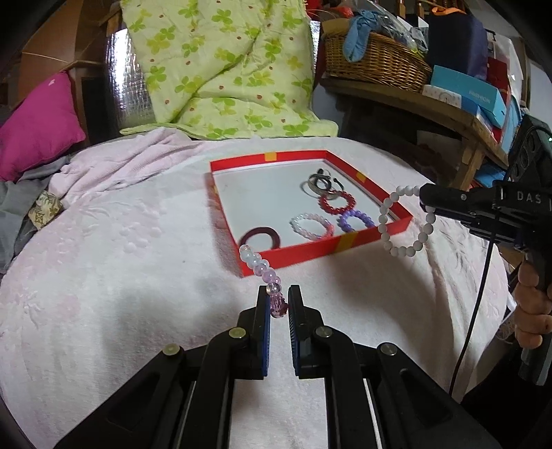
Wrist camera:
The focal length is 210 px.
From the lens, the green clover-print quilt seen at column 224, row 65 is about 25.1 inches away.
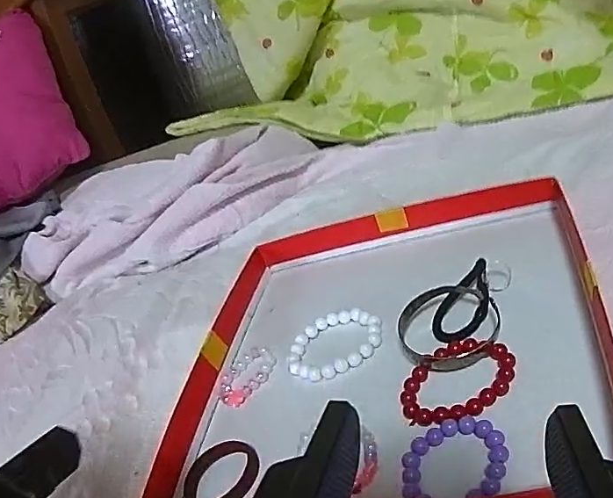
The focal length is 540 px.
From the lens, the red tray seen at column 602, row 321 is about 10.1 inches away.
